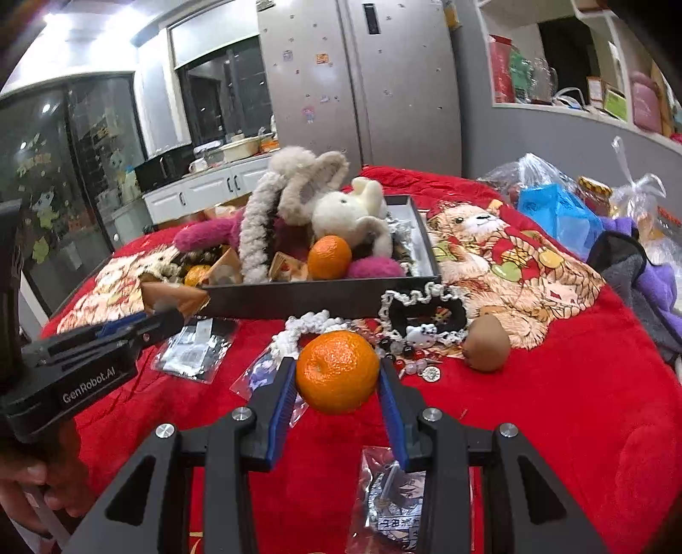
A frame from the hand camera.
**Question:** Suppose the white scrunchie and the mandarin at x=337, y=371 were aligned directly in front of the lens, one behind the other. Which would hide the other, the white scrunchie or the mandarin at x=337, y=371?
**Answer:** The mandarin.

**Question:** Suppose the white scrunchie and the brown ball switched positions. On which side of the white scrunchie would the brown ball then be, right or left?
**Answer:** Left.

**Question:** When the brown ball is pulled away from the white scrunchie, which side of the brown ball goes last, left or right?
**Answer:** Left.

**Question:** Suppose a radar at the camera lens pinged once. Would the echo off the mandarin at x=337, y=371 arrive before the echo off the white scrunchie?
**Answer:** Yes.

